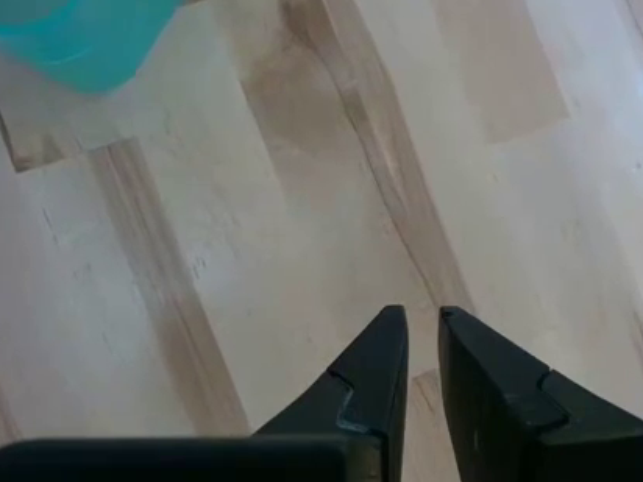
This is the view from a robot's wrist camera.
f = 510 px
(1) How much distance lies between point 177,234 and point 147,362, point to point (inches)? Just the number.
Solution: 1.9
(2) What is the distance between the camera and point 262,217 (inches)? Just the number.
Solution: 8.1
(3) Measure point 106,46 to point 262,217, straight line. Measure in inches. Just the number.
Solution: 3.0
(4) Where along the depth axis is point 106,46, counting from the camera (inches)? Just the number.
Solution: 6.7
